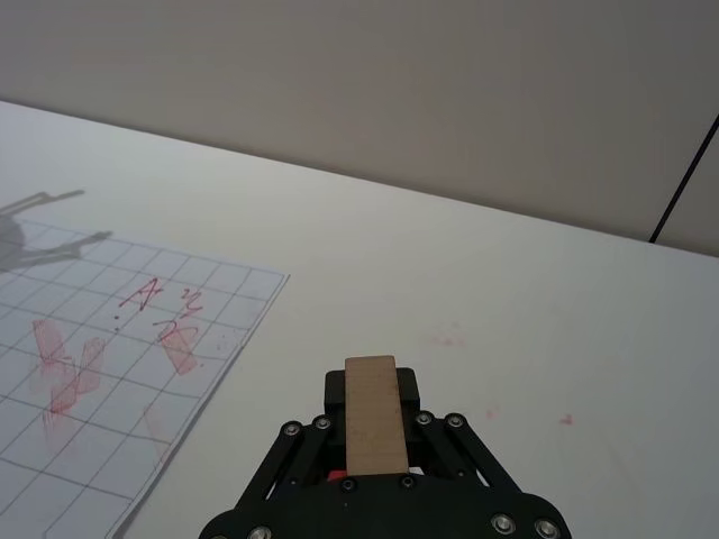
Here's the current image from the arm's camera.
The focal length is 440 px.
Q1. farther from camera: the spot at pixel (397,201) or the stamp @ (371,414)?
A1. spot at pixel (397,201)

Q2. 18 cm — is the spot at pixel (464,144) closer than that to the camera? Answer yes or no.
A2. no

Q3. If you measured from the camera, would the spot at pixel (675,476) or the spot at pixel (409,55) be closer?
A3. spot at pixel (675,476)

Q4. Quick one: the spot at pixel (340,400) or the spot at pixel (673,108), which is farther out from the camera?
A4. spot at pixel (673,108)

